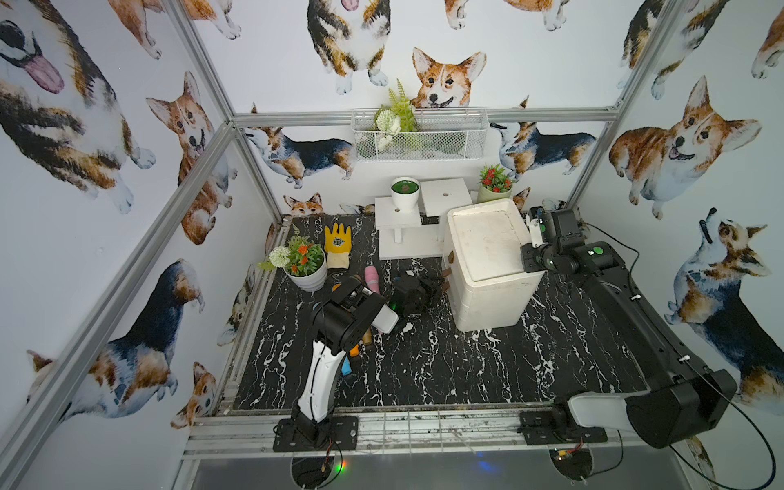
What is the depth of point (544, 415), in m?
0.771
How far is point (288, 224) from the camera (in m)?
1.242
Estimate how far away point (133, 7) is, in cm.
62.5
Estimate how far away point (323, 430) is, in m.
0.653
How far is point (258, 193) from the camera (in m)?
1.127
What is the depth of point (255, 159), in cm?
104.5
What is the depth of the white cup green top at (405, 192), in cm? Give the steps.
Opposite edges: (405, 175), (405, 210)
Actual size ≈ 11.6 cm
Size in pixels = 210 − 175 = 35 px
Focal length ≈ 310 px
Distance from the camera = focal length × actual size / size in pixels = 310 × 11.6 / 35 = 102.7 cm
